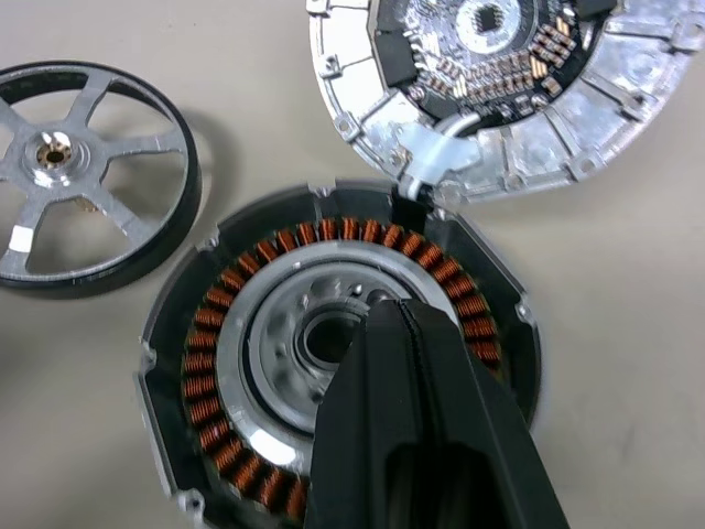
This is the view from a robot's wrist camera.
Q1. Give me the depth of the spot at column 505, row 400. Use m. Digits only.
A1. 0.065

Q2. Checking: how far is the spot at column 234, row 112 from my camera right now? Use m. Digits only.
A2. 0.176

Q3. Checking: how far is the spot at column 238, row 24 from my camera right now? Use m. Digits only.
A3. 0.207

Q4. Which of the spot at column 539, row 387 and the spot at column 422, row 343 is the camera farther from?
A4. spot at column 539, row 387

Q5. The spot at column 257, row 498 — depth? Use m. Digits only.
A5. 0.093

Q6. I want to know how far the spot at column 609, row 158 is from the camera. Use m. Digits only.
A6. 0.108

